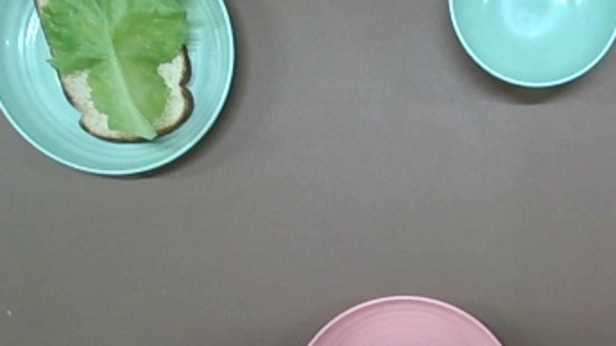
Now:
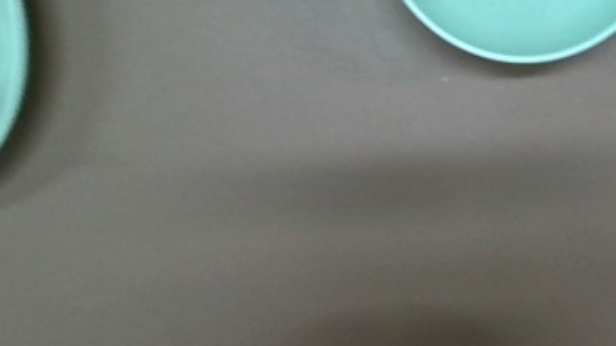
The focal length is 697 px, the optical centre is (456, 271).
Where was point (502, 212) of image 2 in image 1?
[517, 189]
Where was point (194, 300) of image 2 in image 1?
[311, 241]
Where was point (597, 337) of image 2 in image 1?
[579, 278]
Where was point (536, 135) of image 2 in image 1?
[540, 140]
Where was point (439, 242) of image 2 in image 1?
[476, 208]
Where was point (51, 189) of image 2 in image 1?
[227, 163]
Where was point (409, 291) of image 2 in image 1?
[454, 241]
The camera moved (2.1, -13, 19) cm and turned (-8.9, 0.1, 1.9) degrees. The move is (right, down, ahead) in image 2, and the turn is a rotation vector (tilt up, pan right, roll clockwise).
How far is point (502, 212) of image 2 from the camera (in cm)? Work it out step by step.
Same point in image 1: (517, 189)
Lens distortion: small
Without the rotation = (517, 189) rotated by (8.9, -0.1, -1.9) degrees = (513, 74)
Parallax in y = 74 - 212 = -138 px
Pixels from centre = 74 - 271 = -197 px
Depth = (focal length * move down - pixels from centre * move ahead) / parallax = (697 * (-13) - (-197) * 19) / (-138) = (-9061 - (-3743)) / (-138) = -5318 / (-138) = 38.5 cm
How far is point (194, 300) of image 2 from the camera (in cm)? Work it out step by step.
Same point in image 1: (311, 241)
Lens distortion: small
Without the rotation = (311, 241) rotated by (8.9, -0.1, -1.9) degrees = (304, 136)
Parallax in y = 136 - 300 = -164 px
Pixels from centre = 136 - 271 = -135 px
Depth = (focal length * move down - pixels from centre * move ahead) / parallax = (697 * (-13) - (-135) * 19) / (-164) = (-9061 - (-2565)) / (-164) = -6496 / (-164) = 39.6 cm
